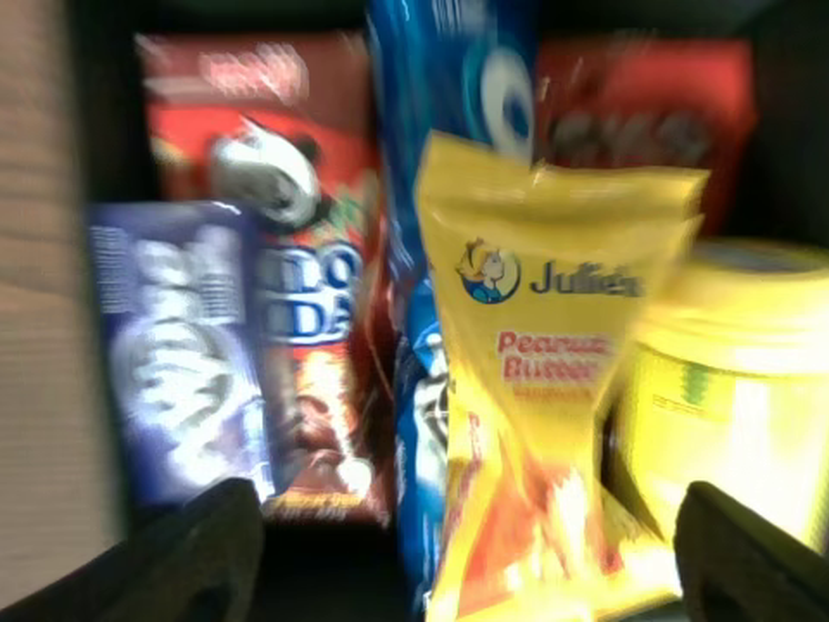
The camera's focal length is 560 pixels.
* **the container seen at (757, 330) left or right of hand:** Right
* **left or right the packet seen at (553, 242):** Right
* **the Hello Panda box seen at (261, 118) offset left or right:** 5.1 cm left
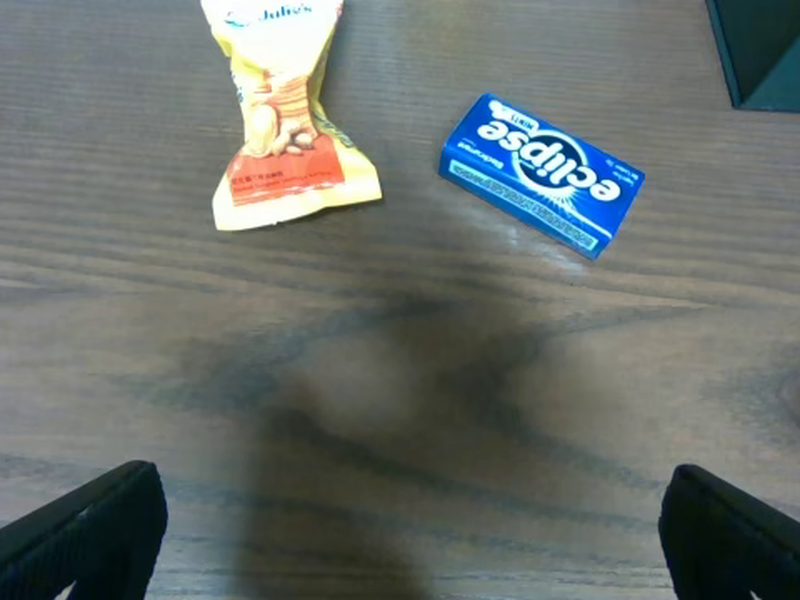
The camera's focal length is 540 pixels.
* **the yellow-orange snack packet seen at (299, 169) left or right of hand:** Left
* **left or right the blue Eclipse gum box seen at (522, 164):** Right
